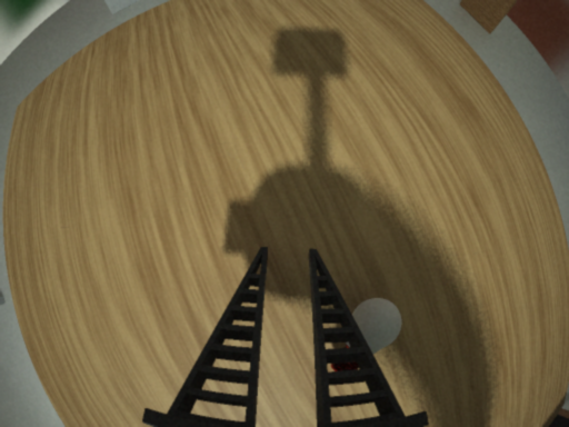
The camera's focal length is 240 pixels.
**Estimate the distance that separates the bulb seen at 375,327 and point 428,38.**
0.312 metres

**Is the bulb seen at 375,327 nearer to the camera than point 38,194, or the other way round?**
the bulb seen at 375,327

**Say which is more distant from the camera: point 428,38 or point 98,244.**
point 428,38

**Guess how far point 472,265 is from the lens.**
0.147 metres

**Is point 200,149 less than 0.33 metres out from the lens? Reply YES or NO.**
YES

